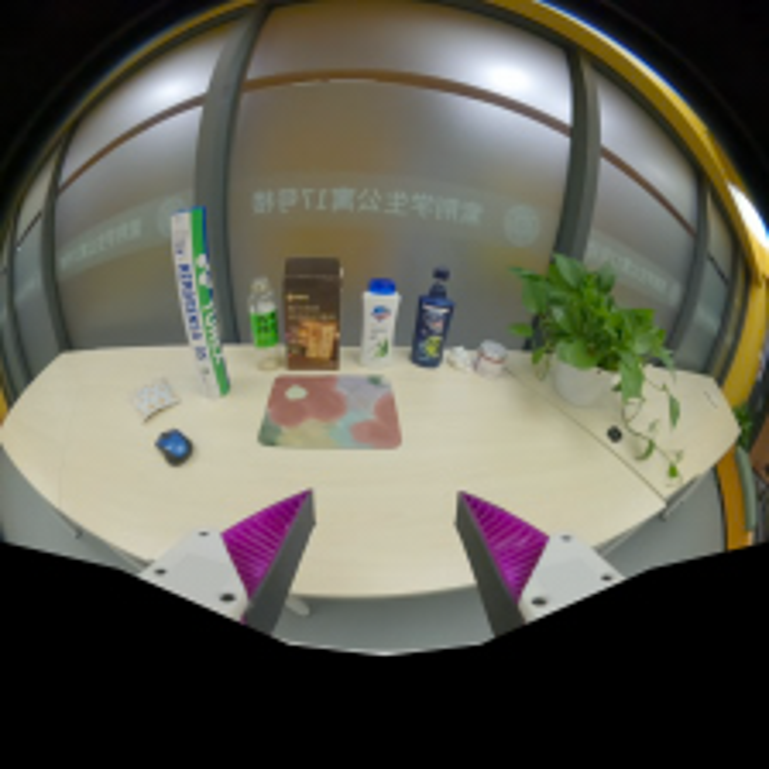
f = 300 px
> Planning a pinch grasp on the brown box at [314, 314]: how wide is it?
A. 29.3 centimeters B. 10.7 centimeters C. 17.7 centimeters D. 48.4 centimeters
B
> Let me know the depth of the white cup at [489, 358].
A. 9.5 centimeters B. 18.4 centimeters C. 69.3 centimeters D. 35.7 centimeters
C
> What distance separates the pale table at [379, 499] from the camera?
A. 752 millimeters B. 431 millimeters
B
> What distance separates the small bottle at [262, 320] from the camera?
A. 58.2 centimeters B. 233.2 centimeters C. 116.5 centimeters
A
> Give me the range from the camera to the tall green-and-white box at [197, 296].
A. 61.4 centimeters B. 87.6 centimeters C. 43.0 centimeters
C
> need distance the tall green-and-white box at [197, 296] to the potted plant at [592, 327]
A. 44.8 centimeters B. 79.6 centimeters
B
